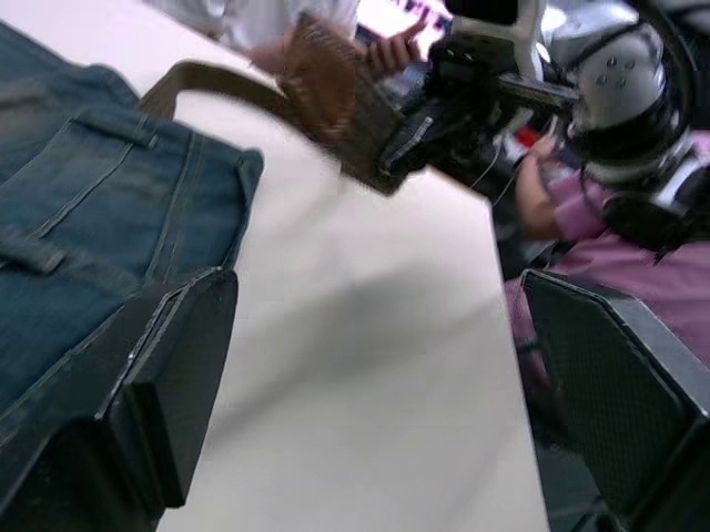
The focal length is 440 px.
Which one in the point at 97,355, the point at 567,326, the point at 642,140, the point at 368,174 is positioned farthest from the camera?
the point at 642,140

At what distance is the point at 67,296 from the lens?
0.204 metres

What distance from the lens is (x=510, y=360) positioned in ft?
1.203

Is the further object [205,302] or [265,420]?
[265,420]

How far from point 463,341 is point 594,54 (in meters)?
0.218

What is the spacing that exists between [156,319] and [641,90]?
0.296 meters

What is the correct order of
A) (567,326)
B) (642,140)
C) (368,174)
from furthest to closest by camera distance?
(642,140) > (368,174) > (567,326)

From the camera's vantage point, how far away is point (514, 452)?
0.938 ft

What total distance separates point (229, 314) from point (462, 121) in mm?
178

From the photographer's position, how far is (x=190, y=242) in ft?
0.910

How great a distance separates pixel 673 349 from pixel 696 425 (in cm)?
1.2

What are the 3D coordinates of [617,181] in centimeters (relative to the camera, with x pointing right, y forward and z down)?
(19.7, 32.2, -6.3)

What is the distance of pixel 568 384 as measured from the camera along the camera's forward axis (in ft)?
0.267

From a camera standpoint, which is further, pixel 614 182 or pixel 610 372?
pixel 614 182

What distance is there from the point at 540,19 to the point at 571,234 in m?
0.669

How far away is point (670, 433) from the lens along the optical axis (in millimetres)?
59

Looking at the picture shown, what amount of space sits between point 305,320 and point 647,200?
27.1 cm

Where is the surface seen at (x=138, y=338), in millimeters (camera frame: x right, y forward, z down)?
(-32, 64, 11)

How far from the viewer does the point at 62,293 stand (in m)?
0.204

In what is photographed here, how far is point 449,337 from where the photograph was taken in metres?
0.350

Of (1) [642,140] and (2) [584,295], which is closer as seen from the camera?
(2) [584,295]

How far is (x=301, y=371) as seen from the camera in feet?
0.819

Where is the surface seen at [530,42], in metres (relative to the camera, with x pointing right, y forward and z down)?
(0.093, 0.227, -0.117)
